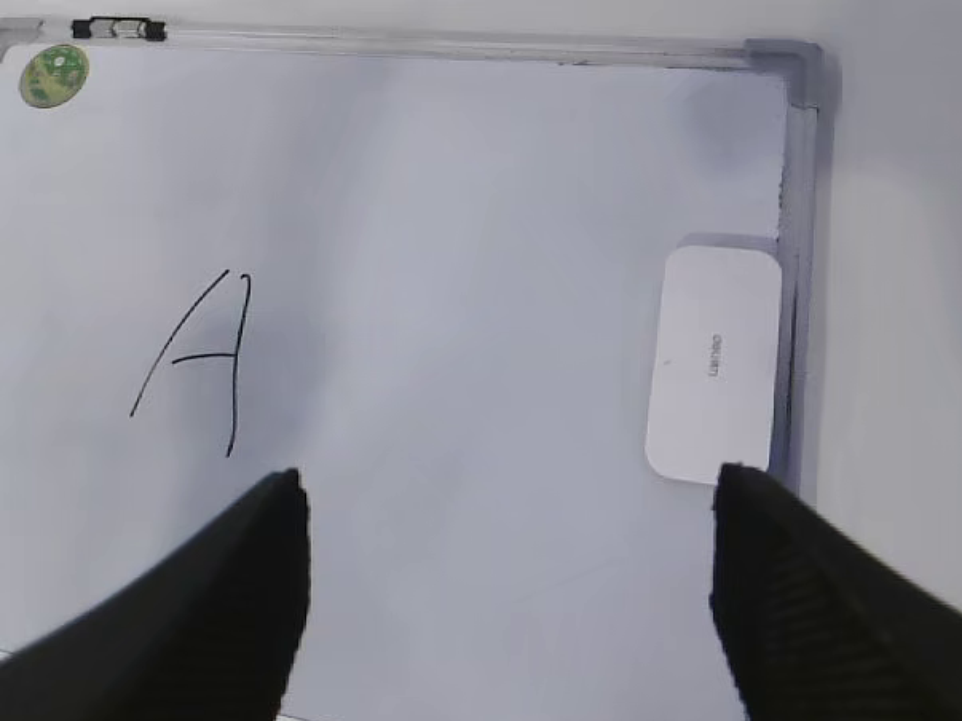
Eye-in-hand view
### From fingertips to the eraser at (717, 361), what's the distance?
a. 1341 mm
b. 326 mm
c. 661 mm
b.

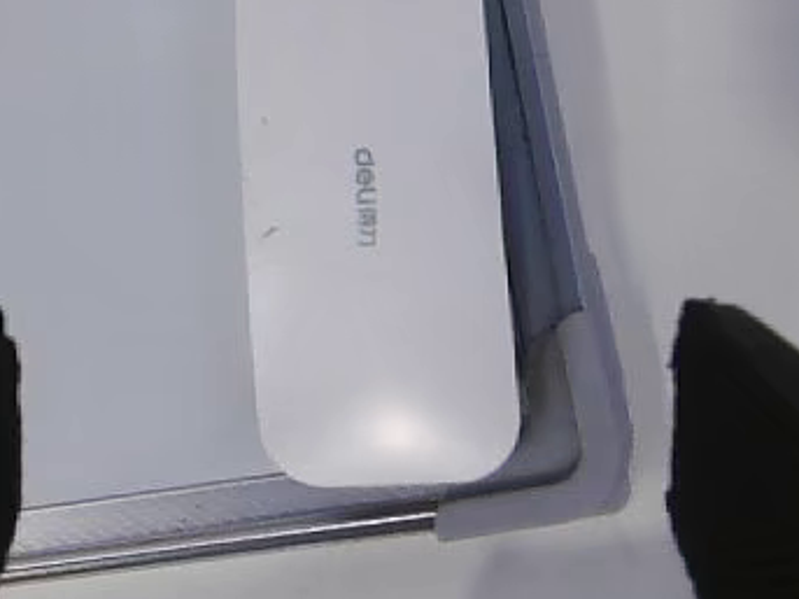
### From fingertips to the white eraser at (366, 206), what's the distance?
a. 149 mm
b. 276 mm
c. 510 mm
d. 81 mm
a.

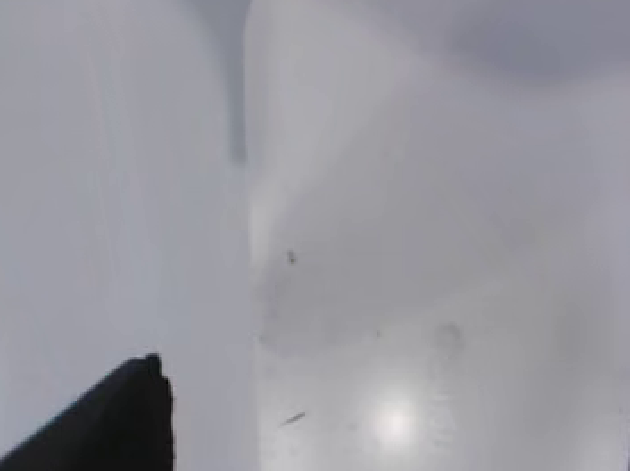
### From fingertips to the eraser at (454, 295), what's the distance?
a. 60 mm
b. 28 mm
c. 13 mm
b.

